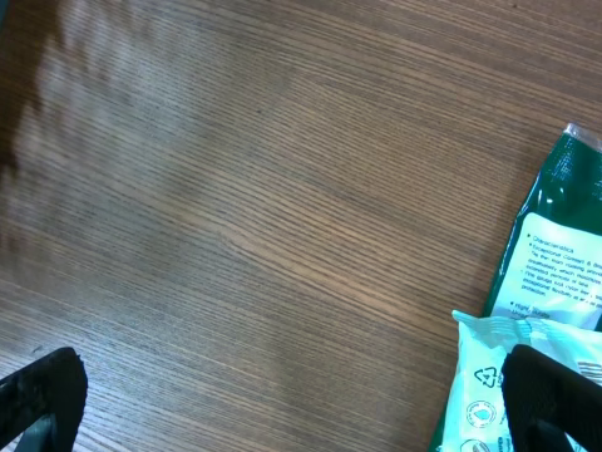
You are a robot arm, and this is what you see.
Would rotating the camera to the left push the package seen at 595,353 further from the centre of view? yes
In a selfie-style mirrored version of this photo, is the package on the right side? no
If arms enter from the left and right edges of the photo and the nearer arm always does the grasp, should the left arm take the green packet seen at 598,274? no
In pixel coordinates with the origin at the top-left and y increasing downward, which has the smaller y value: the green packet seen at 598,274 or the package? the green packet
